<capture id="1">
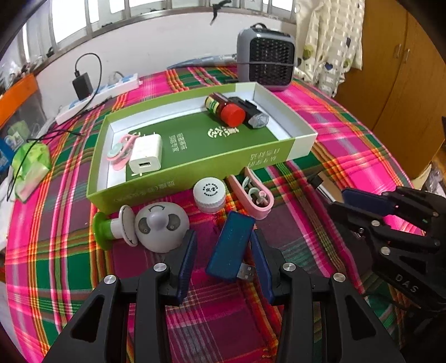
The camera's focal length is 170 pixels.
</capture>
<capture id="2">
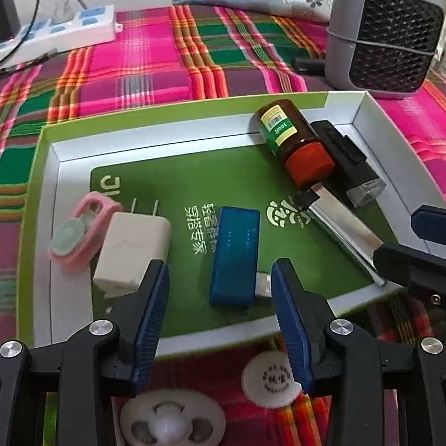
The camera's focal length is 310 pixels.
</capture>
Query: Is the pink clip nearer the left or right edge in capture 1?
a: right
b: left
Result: b
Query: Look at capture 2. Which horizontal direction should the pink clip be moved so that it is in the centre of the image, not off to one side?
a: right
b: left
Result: a
